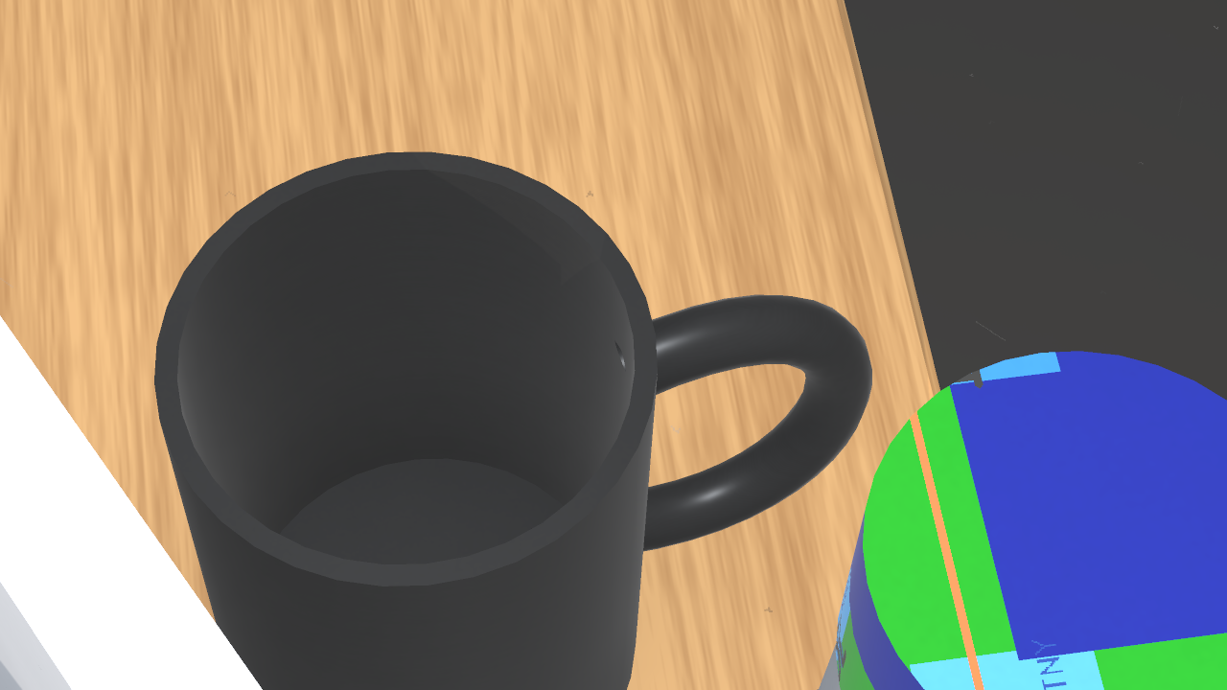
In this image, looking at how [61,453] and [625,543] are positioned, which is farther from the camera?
[625,543]

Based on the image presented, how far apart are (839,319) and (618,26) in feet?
0.429

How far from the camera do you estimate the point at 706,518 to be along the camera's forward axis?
39.0 cm

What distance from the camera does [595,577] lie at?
0.337m

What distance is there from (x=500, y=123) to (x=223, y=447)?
11.3 centimetres

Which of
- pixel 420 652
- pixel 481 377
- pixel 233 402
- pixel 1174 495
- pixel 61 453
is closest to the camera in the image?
pixel 1174 495

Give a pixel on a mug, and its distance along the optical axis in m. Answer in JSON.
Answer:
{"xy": [455, 427], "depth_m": 0.407}

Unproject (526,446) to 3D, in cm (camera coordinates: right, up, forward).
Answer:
(-1.4, -1.6, 40.5)

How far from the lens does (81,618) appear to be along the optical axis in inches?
8.71

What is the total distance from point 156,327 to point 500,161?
0.069 meters

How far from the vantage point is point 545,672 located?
0.350 metres

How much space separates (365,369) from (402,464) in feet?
0.109

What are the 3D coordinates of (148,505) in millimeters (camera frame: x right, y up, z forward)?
(-78, -27, 416)

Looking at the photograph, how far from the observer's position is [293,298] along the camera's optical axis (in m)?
0.360

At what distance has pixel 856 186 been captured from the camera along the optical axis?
45.2 cm

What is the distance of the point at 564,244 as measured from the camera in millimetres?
345

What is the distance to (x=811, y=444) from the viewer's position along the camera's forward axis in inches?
14.93

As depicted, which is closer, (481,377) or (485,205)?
(485,205)
